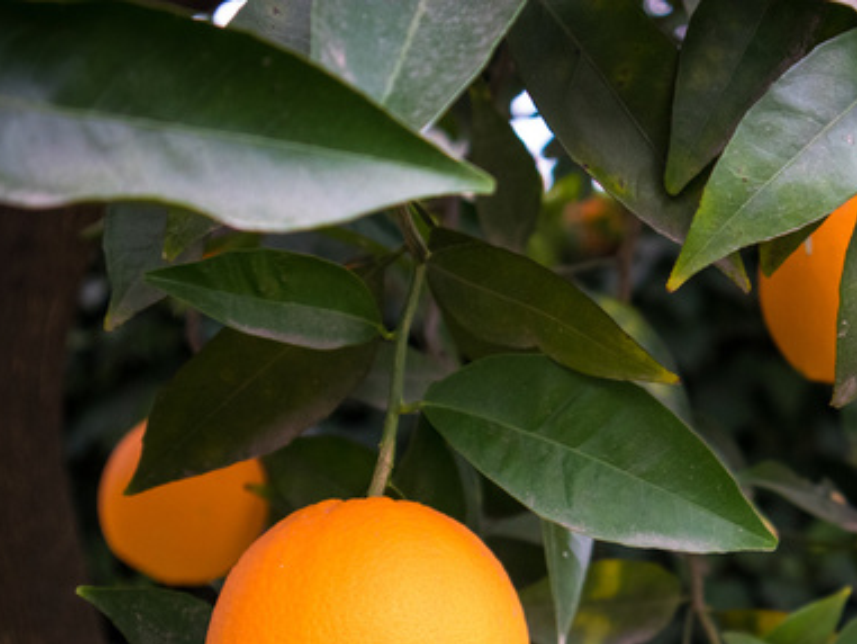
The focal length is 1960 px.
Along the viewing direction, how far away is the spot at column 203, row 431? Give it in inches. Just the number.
20.9
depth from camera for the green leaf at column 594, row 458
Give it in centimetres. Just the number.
47.6
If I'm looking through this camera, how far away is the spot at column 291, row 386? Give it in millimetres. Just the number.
535
